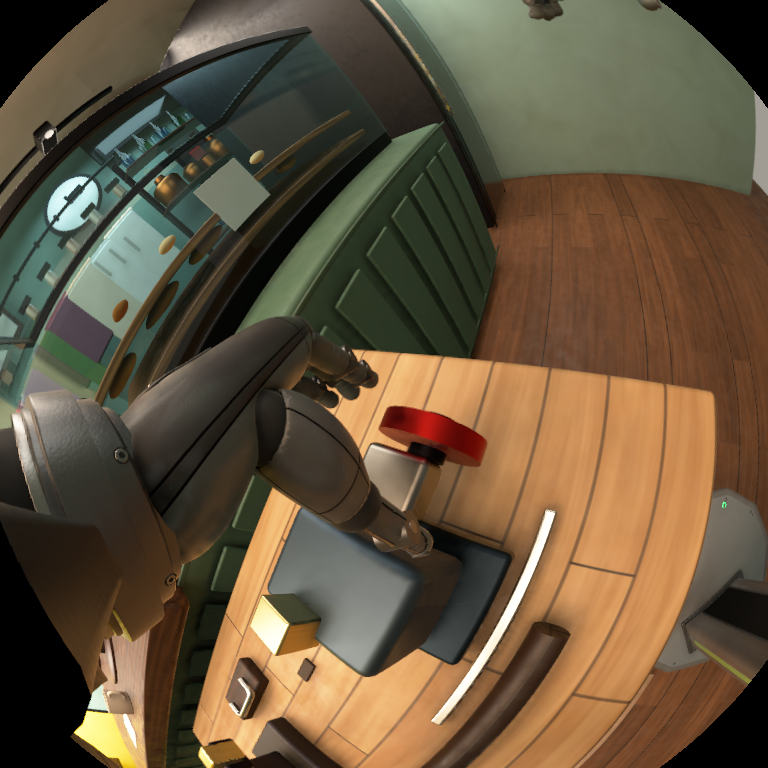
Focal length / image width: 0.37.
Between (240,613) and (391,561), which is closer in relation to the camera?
(391,561)

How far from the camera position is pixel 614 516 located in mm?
204

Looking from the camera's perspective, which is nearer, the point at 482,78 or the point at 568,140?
the point at 482,78

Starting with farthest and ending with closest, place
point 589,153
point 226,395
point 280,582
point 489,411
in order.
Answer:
point 589,153, point 489,411, point 280,582, point 226,395

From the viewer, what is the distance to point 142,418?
0.05 metres

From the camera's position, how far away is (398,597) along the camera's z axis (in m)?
0.15

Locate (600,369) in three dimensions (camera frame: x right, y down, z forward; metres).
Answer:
(0.949, -0.064, 0.998)

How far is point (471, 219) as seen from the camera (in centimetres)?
116.0

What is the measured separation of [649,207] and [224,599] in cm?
292.8

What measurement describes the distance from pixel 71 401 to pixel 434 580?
8.64 inches

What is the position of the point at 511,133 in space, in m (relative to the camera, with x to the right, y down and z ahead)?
(1.077, -2.116, 1.570)

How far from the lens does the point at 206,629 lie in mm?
396

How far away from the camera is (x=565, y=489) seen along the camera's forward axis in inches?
9.79

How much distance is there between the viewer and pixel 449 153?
945mm

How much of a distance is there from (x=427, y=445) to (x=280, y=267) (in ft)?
2.36

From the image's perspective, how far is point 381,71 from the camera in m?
0.91

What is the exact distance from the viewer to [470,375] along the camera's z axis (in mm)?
380

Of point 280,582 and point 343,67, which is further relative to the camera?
point 343,67

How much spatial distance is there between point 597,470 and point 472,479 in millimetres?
148

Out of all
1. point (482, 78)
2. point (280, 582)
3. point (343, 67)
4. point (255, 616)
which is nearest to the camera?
point (255, 616)

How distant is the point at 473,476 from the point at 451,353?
2.748 ft

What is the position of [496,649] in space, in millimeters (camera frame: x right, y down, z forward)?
(116, 273, 186)

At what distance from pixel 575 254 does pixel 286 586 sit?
190.9 centimetres
